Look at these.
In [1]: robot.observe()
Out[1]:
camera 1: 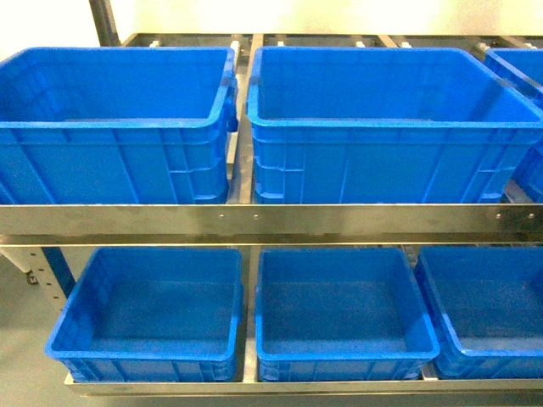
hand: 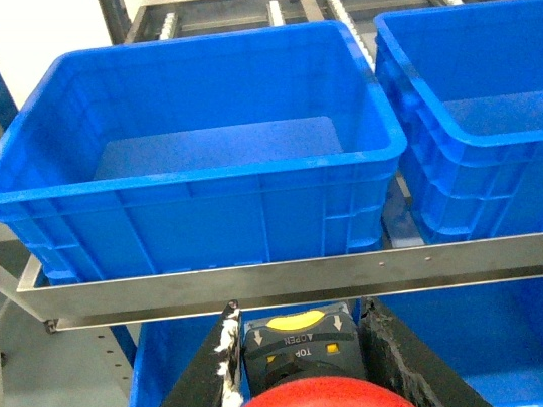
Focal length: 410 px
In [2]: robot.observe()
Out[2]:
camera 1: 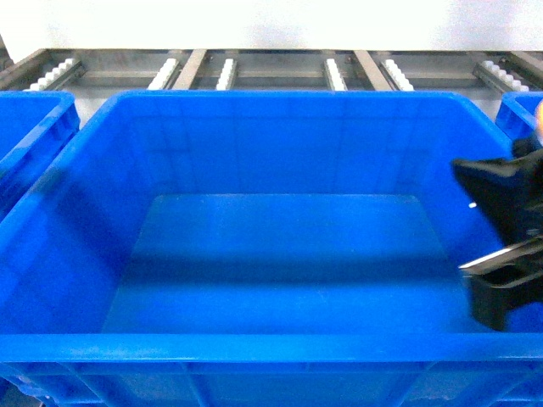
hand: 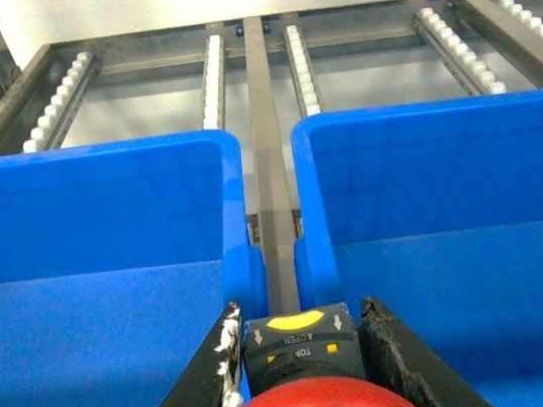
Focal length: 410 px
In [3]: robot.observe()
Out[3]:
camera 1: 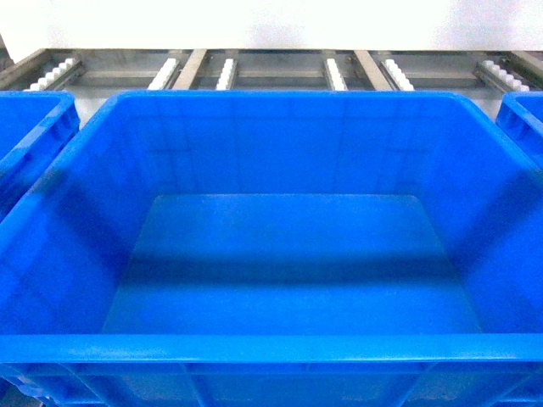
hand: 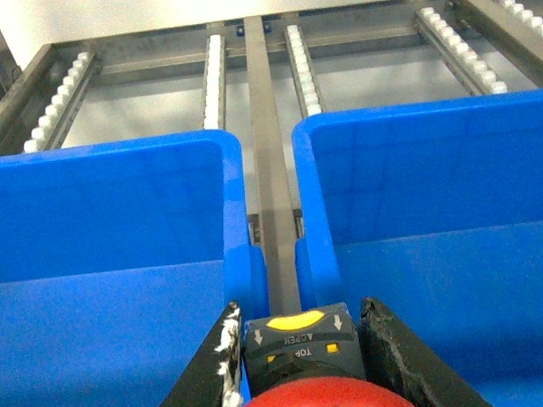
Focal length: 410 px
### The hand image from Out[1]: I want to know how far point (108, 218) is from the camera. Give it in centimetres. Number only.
40.9

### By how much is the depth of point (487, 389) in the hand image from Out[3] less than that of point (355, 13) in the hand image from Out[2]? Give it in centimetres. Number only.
57.1

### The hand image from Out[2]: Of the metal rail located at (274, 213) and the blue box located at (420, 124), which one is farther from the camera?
metal rail

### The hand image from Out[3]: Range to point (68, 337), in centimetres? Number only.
39.0

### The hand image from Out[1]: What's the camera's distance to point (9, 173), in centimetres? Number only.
43.8

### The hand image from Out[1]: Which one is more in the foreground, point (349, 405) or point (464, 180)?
point (349, 405)

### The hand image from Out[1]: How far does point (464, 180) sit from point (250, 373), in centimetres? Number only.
39.2

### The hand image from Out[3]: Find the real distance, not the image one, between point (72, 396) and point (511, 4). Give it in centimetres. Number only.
103.9

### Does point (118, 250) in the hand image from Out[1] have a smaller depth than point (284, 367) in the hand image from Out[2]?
no

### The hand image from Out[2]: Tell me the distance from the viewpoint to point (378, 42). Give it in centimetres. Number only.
91.4

